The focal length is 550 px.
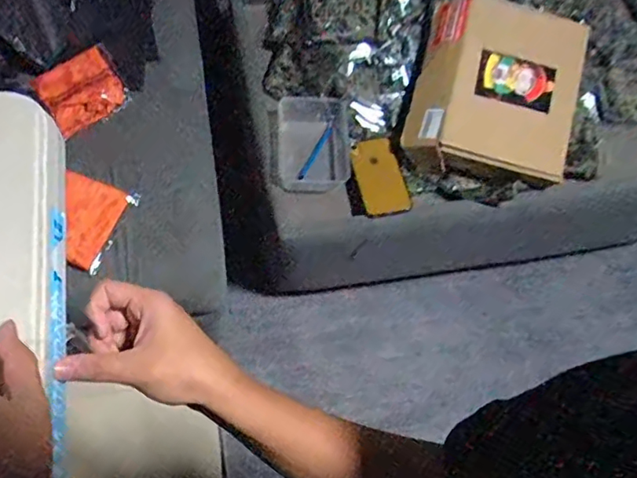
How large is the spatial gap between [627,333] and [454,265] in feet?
1.383

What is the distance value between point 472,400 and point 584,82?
615 mm

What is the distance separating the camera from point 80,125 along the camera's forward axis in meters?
0.802

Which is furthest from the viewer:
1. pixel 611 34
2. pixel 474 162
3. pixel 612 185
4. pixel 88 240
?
pixel 611 34

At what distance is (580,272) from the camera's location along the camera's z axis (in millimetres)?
1164

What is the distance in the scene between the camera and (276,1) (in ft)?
3.376

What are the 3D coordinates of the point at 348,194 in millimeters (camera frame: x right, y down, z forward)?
(46, -74, 936)

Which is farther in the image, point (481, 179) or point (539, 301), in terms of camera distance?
point (539, 301)

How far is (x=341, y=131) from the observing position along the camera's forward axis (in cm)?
99.5

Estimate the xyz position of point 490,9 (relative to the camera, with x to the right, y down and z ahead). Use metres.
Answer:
(0.281, -0.381, 0.981)

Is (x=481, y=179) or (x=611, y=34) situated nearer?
(x=481, y=179)

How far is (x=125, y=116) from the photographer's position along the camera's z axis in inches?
32.87

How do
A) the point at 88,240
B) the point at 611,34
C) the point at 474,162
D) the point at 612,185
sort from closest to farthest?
the point at 88,240 < the point at 474,162 < the point at 612,185 < the point at 611,34

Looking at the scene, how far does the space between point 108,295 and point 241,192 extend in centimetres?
62.6

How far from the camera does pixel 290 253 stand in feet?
3.583

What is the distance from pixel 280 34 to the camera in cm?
101.9

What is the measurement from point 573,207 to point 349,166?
381 mm

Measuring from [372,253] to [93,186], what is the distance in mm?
537

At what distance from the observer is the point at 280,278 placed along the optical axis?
1.126 m

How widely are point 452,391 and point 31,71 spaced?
943 mm

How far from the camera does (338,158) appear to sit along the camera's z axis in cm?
97.2

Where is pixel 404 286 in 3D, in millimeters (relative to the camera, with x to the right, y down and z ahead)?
(171, 98, 1149)

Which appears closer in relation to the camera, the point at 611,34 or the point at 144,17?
the point at 144,17
